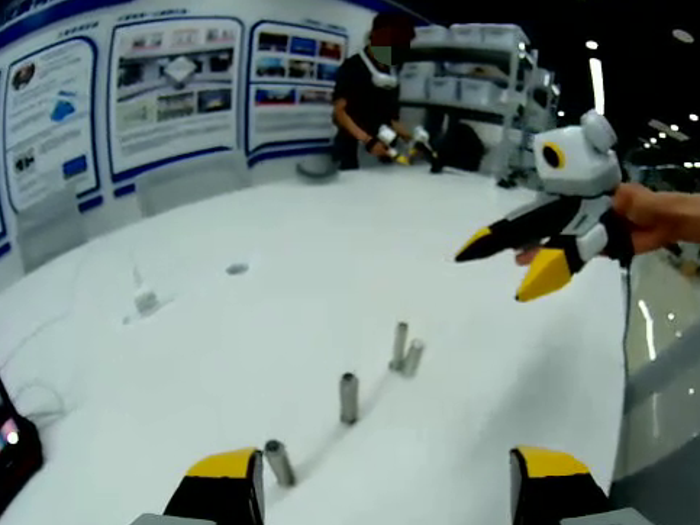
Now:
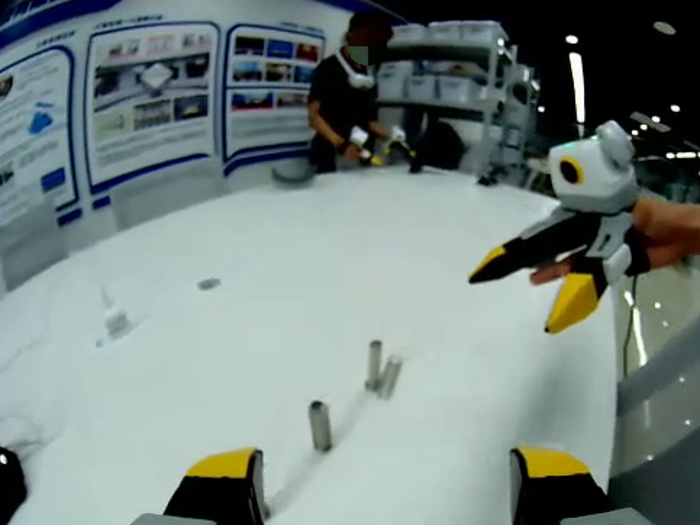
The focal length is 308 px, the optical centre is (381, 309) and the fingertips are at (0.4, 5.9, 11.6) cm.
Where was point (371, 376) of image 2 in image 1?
[396, 356]
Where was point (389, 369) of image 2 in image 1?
[411, 352]
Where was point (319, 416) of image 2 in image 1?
[349, 389]
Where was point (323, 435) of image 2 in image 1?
[350, 408]
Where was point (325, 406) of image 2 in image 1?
[355, 379]
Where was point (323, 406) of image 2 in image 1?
[354, 379]
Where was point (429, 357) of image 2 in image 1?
[449, 342]
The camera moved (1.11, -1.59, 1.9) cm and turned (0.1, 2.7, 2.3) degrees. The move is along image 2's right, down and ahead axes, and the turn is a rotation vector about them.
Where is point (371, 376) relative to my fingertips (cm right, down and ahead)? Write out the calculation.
Same point in image 1: (396, 356)
Lens distortion: small
With the camera's turn undone = (396, 356) rotated by (-0.1, -2.7, -2.3) degrees = (383, 356)
Parallax in y = 356 − 376 = -20 px
Pixels from centre = 356 − 309 = 47 px
Depth = (focal length × move down − pixels from centre × move ahead) / parallax = (308 × (-1.59) − 47 × 1.9) / (-20) = (-489.72 − 89.3) / (-20) = -579.02 / (-20) = 29.0 cm
Right of the camera = (x − centre x) × depth / focal length = (371 − 381) × 29.0 / 308 = -0.9 cm
Down from the camera = (y − centre y) × depth / focal length = (376 − 309) × 29.0 / 308 = 6.3 cm
From the fingertips = (right, down, depth) − fingertips = (-0.9, 6.3, 29.0) − (0.4, 5.9, 11.6) = (-1.3, 0.4, 17.4) cm
Between the fingers? no
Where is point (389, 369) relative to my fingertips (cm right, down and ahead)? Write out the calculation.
Same point in image 1: (411, 352)
Lens distortion: small
With the camera's turn undone = (411, 352) rotated by (-0.1, -2.7, -2.3) degrees = (398, 351)
Parallax in y = 351 − 369 = -18 px
Pixels from centre = 351 − 309 = 42 px
Depth = (focal length × move down − pixels from centre × move ahead) / parallax = (308 × (-1.59) − 42 × 1.9) / (-18) = (-489.72 − 79.8) / (-18) = -569.52 / (-18) = 31.6 cm
Right of the camera = (x − centre x) × depth / focal length = (389 − 381) × 31.6 / 308 = 0.8 cm
Down from the camera = (y − centre y) × depth / focal length = (369 − 309) × 31.6 / 308 = 6.2 cm
From the fingertips = (right, down, depth) − fingertips = (0.8, 6.2, 31.6) − (0.4, 5.9, 11.6) = (0.4, 0.3, 20.0) cm
Between the fingers? no
